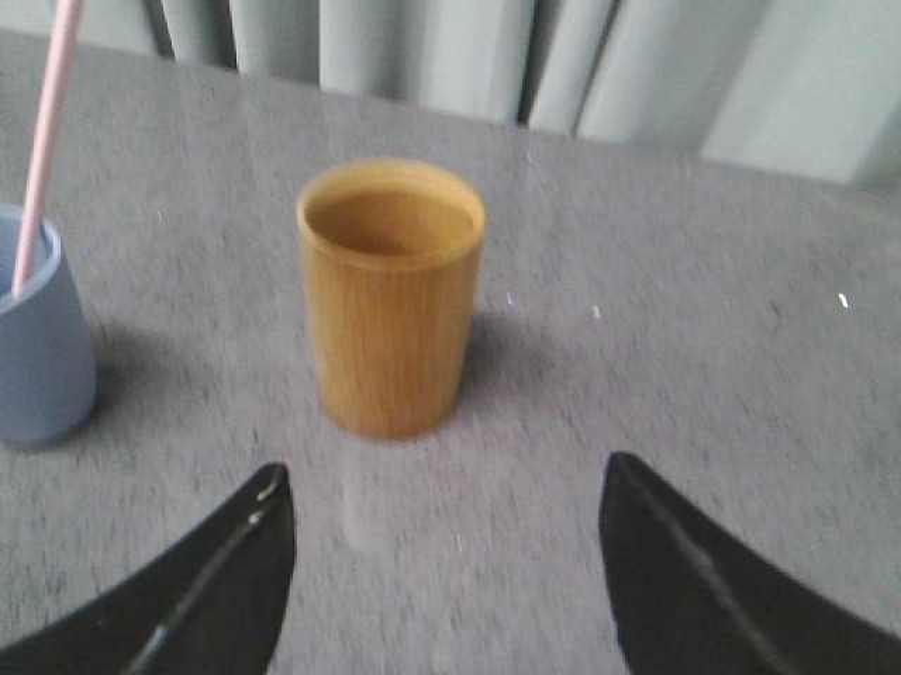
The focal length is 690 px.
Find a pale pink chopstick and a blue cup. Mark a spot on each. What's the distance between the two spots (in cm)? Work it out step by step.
Pale pink chopstick: pixel (58, 71), depth ≈ 27.1 cm
Blue cup: pixel (48, 371), depth ≈ 31.7 cm
Offset in the image plane ≈ 12.4 cm
Depth offset = 31.7 - 27.1 = 4.6 cm
Total distance = sqrt(offset in the image plane^2 + depth offset^2) = sqrt(12.4^2 + 4.6^2) = 13.2 cm
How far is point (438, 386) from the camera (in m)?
0.347
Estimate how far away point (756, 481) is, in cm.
37.1
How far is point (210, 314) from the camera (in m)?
0.426
